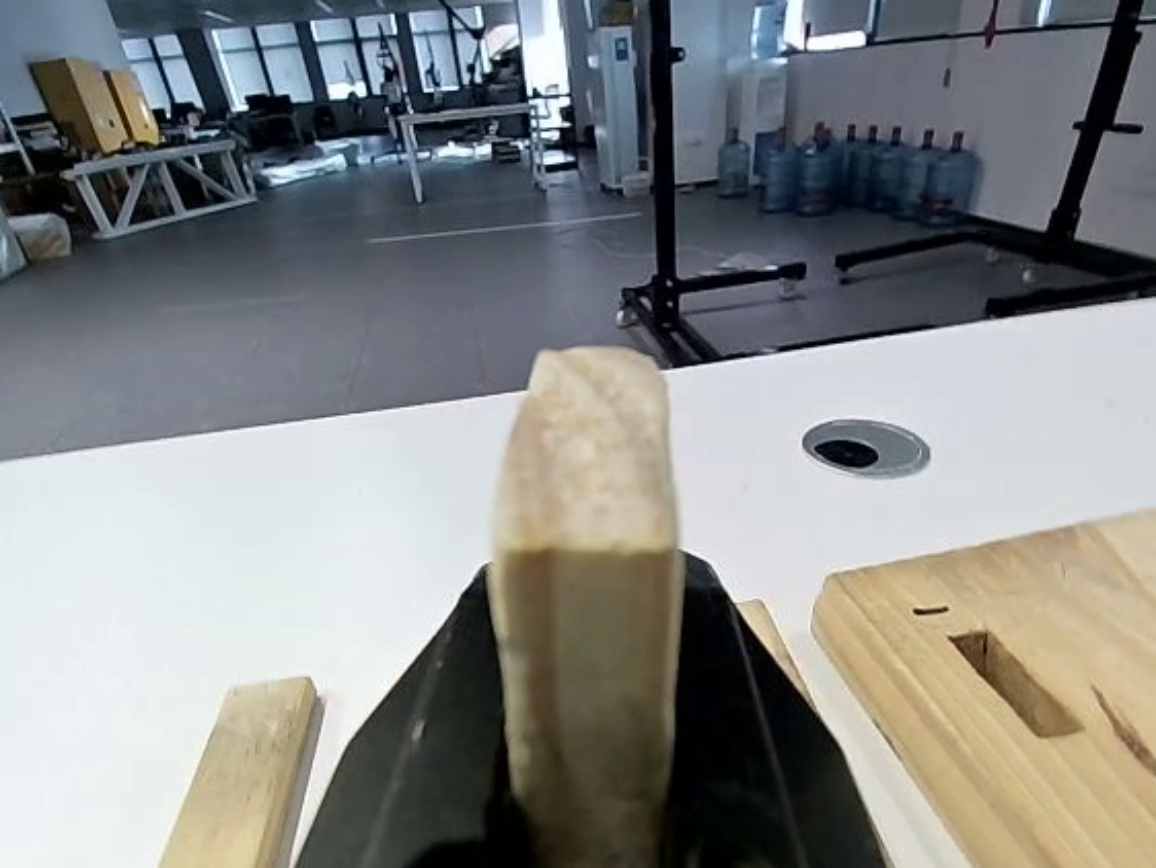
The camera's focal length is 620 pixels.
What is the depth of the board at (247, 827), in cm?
14.8
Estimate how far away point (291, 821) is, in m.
0.16
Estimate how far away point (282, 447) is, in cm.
31.6
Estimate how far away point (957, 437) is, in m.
0.31
